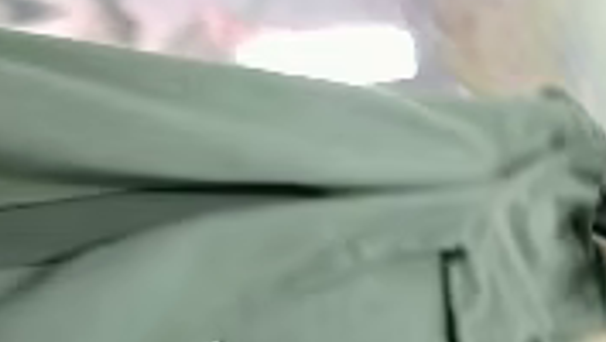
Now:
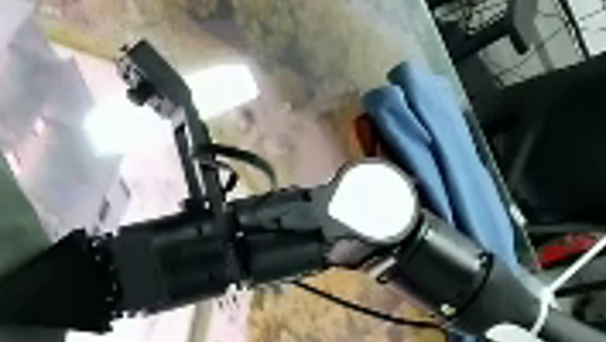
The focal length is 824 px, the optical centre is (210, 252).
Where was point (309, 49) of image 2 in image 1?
out of view
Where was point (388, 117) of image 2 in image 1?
out of view
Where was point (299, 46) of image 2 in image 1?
out of view
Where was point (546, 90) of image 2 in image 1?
out of view
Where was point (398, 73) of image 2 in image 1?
out of view
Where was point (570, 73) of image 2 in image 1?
out of view
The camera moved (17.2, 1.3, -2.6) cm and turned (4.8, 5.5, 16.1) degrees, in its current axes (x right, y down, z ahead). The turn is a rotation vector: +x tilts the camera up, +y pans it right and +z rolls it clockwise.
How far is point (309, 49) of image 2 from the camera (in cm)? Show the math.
Same point in image 1: out of view, so can't triangulate
Depth by eye: about 84.0 cm
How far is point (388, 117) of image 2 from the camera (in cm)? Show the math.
Same point in image 1: out of view, so can't triangulate
Depth by eye: about 85.7 cm
